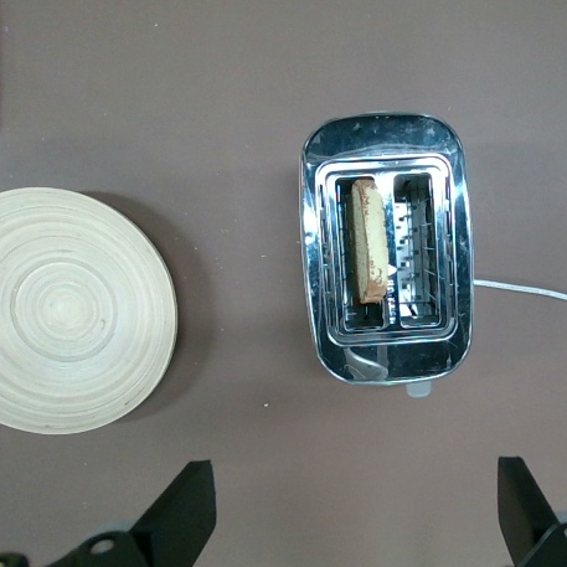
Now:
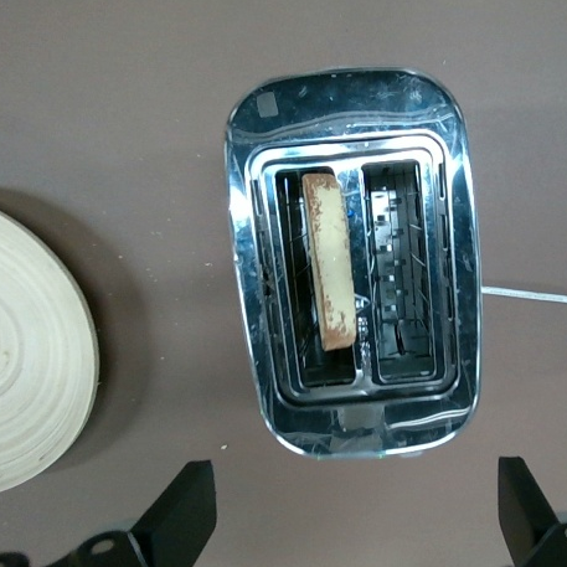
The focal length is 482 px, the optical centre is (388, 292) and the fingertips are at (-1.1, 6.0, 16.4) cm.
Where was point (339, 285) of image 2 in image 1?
[379, 250]
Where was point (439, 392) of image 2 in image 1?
[443, 336]
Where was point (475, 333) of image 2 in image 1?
[468, 294]
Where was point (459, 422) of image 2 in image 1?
[456, 359]
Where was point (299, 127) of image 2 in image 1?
[353, 149]
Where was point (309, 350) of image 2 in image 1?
[350, 309]
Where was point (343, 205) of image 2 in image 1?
[382, 200]
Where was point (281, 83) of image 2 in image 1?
[342, 121]
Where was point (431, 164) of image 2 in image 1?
[439, 177]
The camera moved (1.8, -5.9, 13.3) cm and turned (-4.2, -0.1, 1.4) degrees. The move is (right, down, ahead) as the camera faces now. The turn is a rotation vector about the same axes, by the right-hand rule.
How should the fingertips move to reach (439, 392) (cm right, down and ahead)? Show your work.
Match in image 1: (443, 336)
Lens distortion: small
Corrected for the turn = (443, 336) rotated by (4.2, 0.1, -1.4) degrees = (444, 299)
Parallax in y = 299 - 392 = -93 px
Pixels from centre = 299 - 292 = 7 px
Depth = (focal length · move down - pixels from centre · move ahead) / parallax = (482 · (-5.9) - 7 · 13.3) / (-93) = (-2843.8 - 93.1) / (-93) = -2936.9 / (-93) = 31.6 cm
Right of the camera = (x - centre x) · depth / focal length = (439 - 388) · 31.6 / 482 = 3.3 cm
Down from the camera = (y - centre y) · depth / focal length = (392 - 292) · 31.6 / 482 = 6.6 cm
Offset = (right, down, depth) - fingertips = (3.3, 6.6, 31.6) - (-1.1, 6.0, 16.4) = (4.4, 0.6, 15.2) cm
Between the fingers? no
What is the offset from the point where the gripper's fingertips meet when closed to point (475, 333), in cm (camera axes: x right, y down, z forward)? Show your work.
Match in image 1: (468, 294)
Lens distortion: small
Corrected for the turn = (468, 294) rotated by (4.2, 0.1, -1.4) degrees = (469, 257)
Parallax in y = 257 - 333 = -76 px
Pixels from centre = 257 - 292 = -35 px
Depth = (focal length · move down - pixels from centre · move ahead) / parallax = (482 · (-5.9) - (-35) · 13.3) / (-76) = (-2843.8 - (-465.5)) / (-76) = -2378.3 / (-76) = 31.3 cm
Right of the camera = (x - centre x) · depth / focal length = (475 - 388) · 31.3 / 482 = 5.6 cm
Down from the camera = (y - centre y) · depth / focal length = (333 - 292) · 31.3 / 482 = 2.7 cm
Offset = (right, down, depth) - fingertips = (5.6, 2.7, 31.3) - (-1.1, 6.0, 16.4) = (6.7, -3.3, 14.9) cm
Between the fingers? no
